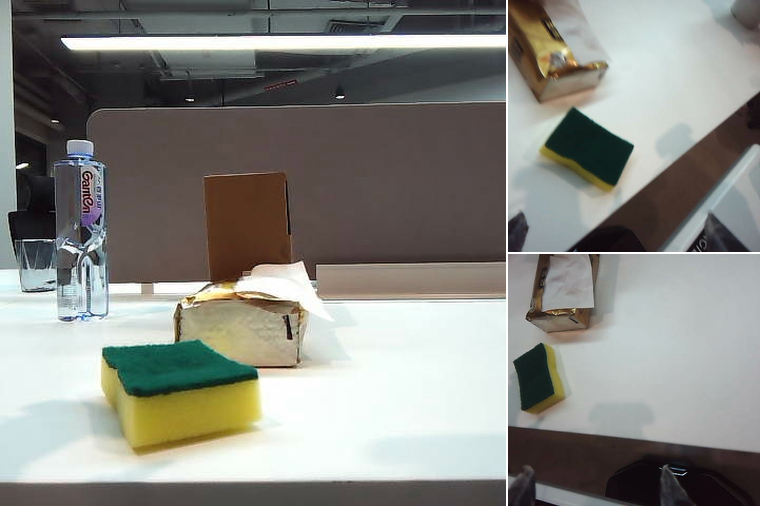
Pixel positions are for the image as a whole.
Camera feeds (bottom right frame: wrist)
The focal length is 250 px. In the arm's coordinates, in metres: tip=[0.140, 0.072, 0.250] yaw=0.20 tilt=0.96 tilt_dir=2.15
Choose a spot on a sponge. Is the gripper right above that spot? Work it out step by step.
Sponge: at (539, 378)
Where the gripper would land: (745, 460)
Error right in the image ≈ -0.252 m
Error up in the image ≈ 0.126 m
Image right, in the arm's axes = (cos(yaw), sin(yaw)) = (cos(0.20), sin(0.20)) = (0.980, 0.199)
Image up, in the arm's axes = (-sin(yaw), cos(yaw)) = (-0.199, 0.980)
Move = error right * image right + error up * image up = -0.252 * (0.980, 0.199) + 0.126 * (-0.199, 0.980) = (-0.272, 0.073) m
Target = tip + move = (0.140, 0.072) + (-0.272, 0.073) = (-0.132, 0.145) m
Length of the move = sqrt((-0.272)^2 + 0.073^2) = 0.282 m
Lined up (within 0.02 m)? 0.282 >= 0.02, so no
